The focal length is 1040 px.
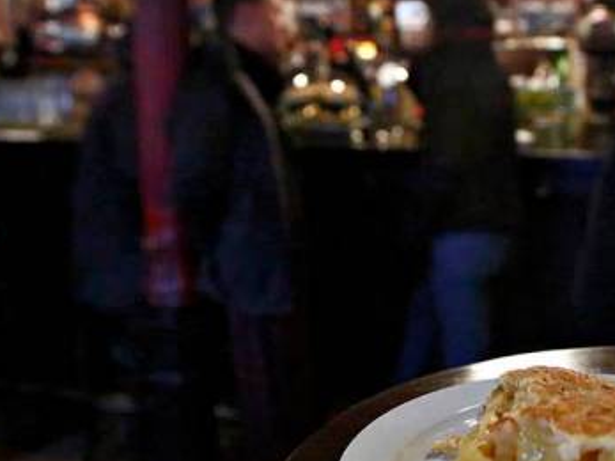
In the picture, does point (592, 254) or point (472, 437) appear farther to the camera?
point (592, 254)

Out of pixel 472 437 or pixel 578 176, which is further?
pixel 578 176

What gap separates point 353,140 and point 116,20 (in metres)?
3.48

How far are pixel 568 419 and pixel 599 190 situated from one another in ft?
3.97

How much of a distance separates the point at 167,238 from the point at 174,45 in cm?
53

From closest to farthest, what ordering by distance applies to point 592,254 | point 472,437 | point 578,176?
point 472,437, point 592,254, point 578,176

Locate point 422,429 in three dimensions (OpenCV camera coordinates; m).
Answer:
(0.11, 0.20, 1.03)

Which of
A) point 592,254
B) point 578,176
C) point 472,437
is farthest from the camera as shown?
point 578,176

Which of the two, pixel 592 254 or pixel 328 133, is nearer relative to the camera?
pixel 592 254

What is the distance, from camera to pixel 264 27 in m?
3.13

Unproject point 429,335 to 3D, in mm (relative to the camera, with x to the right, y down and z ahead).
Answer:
(431, 371, 3631)

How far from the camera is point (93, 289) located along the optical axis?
316 centimetres

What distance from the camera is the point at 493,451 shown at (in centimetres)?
89

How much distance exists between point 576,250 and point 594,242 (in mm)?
1612

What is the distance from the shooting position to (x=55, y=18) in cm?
707

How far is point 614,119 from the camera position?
4297 mm

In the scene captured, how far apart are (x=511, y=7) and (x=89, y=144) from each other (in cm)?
419

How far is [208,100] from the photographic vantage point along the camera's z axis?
9.18 ft

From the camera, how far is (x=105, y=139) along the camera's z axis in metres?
3.05

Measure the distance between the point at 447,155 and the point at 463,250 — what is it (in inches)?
12.9

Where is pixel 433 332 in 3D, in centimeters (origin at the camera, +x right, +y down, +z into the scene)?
(44, 36, 362)

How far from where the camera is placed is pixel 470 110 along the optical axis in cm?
324

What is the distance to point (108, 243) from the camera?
122 inches
